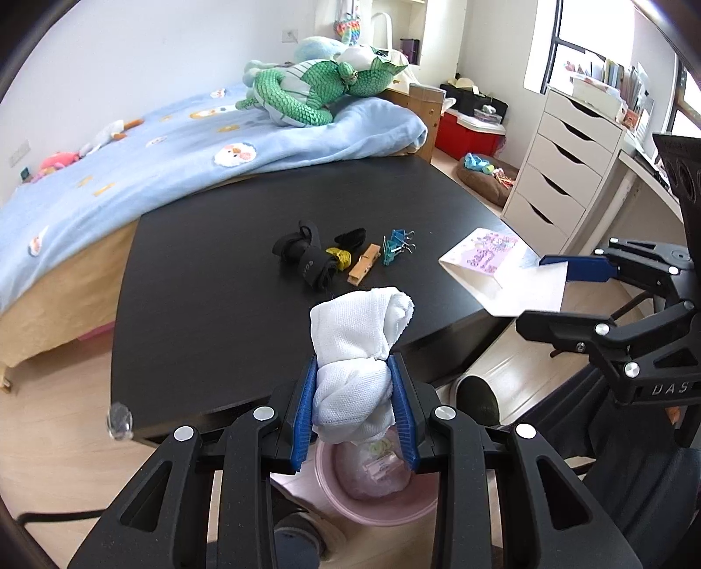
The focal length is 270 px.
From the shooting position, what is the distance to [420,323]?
262 millimetres

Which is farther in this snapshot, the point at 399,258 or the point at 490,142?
the point at 490,142

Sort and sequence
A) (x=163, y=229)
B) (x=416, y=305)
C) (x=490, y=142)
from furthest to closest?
(x=490, y=142) → (x=163, y=229) → (x=416, y=305)

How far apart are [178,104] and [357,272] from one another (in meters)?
1.47

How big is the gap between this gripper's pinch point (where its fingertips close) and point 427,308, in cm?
16.4

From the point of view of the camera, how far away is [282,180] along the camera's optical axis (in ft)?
1.42

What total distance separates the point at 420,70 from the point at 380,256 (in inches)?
64.94

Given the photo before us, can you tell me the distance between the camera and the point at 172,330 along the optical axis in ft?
0.78

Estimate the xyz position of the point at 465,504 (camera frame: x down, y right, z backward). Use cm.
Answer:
(4.6, 2.5, -4.3)

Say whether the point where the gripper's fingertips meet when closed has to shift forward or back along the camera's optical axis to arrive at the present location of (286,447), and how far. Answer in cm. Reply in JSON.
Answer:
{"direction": "back", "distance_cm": 6.3}

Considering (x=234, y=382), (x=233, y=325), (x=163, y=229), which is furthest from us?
(x=163, y=229)

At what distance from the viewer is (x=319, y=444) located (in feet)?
1.08

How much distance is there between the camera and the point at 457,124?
1.31 meters

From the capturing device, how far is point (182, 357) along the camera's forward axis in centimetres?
21.9

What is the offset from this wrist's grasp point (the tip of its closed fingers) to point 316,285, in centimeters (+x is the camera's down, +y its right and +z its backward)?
(-4.6, -3.7, -13.8)

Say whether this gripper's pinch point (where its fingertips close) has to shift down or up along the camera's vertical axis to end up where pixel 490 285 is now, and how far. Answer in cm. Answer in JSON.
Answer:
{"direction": "up", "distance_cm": 4.1}

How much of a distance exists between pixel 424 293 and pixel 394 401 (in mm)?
202

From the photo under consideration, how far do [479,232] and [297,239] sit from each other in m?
0.19

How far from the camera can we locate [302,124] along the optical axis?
1.567ft

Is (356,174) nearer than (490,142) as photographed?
Yes

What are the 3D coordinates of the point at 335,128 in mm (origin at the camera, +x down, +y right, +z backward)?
(-349, -37, -481)

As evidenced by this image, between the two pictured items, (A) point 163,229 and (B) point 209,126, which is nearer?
(A) point 163,229

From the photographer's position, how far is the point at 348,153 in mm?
479

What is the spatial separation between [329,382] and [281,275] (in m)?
0.21

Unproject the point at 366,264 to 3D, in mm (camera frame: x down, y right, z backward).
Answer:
(-36, 14, -293)

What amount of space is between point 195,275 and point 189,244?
0.229 ft

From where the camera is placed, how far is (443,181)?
0.46m
